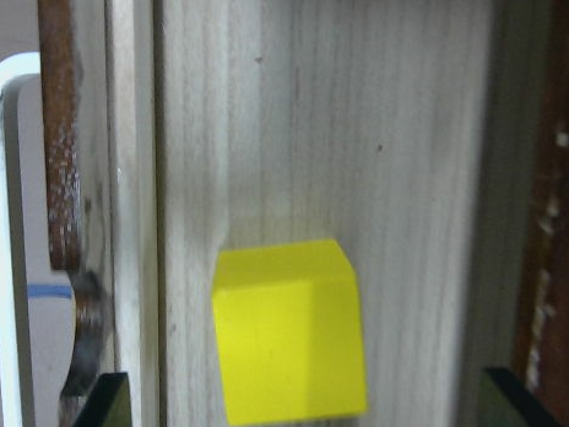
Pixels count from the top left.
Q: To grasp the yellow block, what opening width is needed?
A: Best guess: 4.8 centimeters.
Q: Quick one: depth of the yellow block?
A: About 18.8 centimeters.
